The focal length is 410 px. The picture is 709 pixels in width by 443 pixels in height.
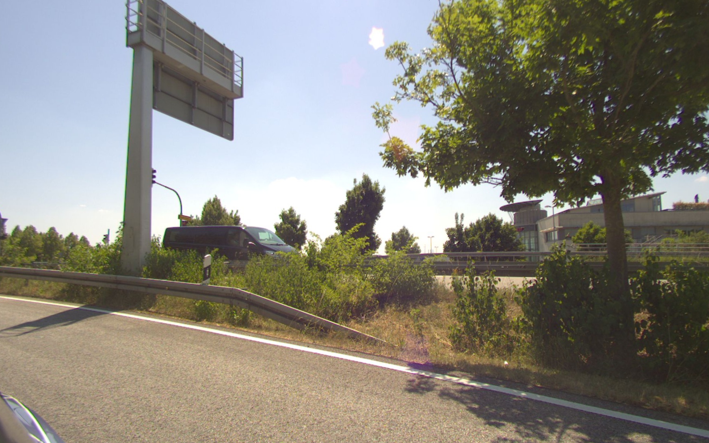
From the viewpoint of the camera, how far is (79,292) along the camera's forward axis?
400 inches

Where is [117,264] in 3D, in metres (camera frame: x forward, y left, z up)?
(10.35, 6.00, -1.05)

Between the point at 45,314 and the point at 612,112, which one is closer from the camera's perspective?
the point at 612,112

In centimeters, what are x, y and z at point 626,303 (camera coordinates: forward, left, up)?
(480, -327, -96)

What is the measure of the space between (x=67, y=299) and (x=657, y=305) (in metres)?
12.3

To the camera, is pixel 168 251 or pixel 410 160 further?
pixel 168 251

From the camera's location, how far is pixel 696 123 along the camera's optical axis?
16.4 ft

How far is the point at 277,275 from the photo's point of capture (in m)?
9.04

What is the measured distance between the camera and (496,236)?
44241mm

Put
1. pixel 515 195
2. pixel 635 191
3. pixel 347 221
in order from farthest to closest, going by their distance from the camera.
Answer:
pixel 347 221, pixel 635 191, pixel 515 195

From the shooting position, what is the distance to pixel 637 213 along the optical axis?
69923 mm

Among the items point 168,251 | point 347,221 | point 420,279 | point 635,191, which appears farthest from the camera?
point 347,221

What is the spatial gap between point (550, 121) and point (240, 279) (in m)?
6.84

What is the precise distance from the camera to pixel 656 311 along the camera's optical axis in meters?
5.11

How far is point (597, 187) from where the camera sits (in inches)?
216

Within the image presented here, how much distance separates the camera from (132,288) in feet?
29.9

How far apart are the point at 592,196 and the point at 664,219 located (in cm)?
8120

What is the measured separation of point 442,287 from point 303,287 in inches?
109

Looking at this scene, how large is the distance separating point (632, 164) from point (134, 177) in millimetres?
11387

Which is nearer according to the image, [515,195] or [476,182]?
[476,182]

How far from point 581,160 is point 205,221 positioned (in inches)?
1924

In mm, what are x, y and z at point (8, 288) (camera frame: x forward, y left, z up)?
(12171, 10248, -1931)

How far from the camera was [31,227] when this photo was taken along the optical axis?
70460 mm
